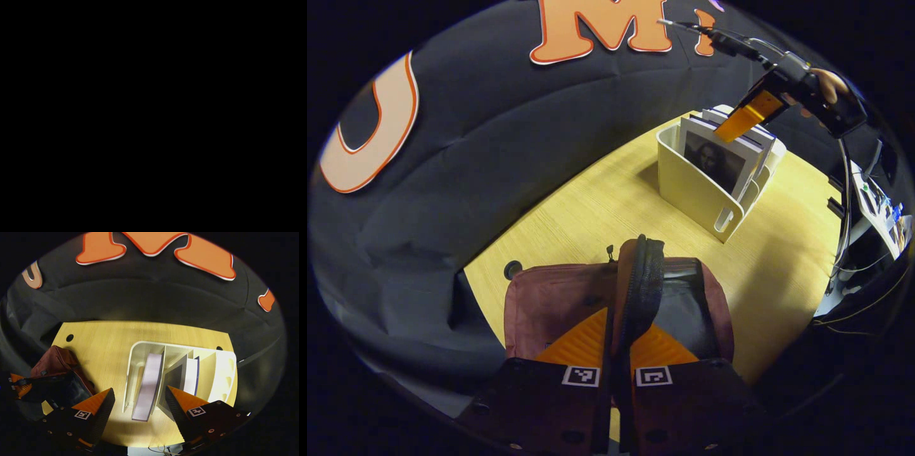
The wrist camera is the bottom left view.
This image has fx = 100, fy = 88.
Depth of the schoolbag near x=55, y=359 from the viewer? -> 10.2in.
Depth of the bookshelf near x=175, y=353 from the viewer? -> 10.9in.
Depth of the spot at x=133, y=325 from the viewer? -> 19.1in.
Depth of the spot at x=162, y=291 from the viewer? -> 9.0in.
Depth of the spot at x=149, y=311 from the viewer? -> 13.4in.
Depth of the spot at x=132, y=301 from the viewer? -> 11.1in.
